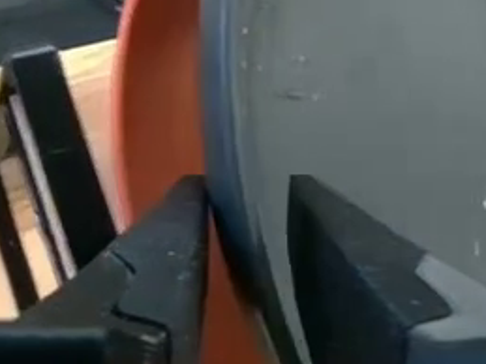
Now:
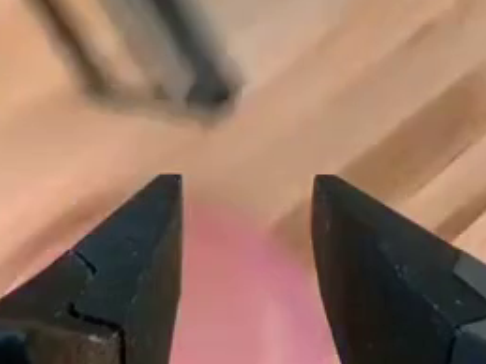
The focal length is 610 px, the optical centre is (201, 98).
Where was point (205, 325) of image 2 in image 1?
out of view
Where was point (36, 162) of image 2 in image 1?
out of view
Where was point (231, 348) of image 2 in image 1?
out of view
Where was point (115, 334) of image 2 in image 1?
on the gripper
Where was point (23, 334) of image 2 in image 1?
on the gripper
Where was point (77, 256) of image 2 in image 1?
on the gripper
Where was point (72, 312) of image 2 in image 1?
on the gripper
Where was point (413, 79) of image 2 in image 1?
out of view
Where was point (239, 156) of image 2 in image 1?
out of view
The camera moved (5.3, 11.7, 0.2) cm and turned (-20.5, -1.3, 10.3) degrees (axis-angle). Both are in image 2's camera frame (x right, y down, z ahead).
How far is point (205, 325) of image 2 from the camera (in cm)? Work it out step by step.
Match in image 1: out of view, so can't triangulate
Estimated depth ≈ 34.6 cm
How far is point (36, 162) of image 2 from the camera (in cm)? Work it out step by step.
Match in image 1: out of view, so can't triangulate
Estimated depth ≈ 31.6 cm
